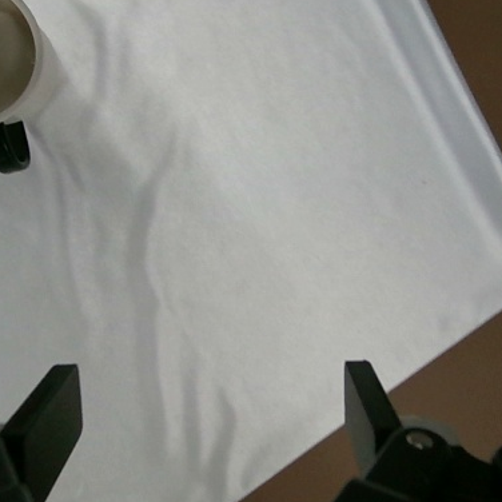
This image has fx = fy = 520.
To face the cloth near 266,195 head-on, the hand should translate 0.030 m to the right and 0.020 m up.
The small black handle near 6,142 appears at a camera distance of 0.369 m.
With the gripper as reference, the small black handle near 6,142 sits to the left.
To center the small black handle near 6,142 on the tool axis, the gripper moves 0.160 m to the left and 0.068 m up.
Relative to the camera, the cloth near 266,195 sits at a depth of 0.446 m.
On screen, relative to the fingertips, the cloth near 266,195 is higher.
